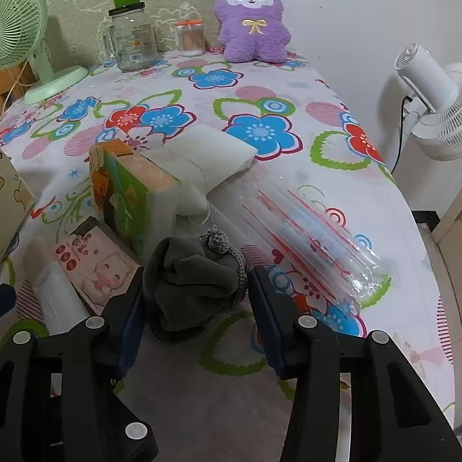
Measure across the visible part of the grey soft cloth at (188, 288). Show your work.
Real span: about 3.7 cm
Edges: (143, 288), (237, 288)
Span in pixels = 237 - 143 = 94 px
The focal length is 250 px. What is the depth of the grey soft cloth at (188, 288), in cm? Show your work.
Depth = focal length * real span / span in pixels = 250 * 3.7 / 94 = 9.8 cm
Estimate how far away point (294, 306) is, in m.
0.09
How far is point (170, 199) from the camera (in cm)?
13.6
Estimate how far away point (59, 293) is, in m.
0.13
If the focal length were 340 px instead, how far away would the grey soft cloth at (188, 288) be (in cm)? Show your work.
Depth = focal length * real span / span in pixels = 340 * 3.7 / 94 = 13.4 cm
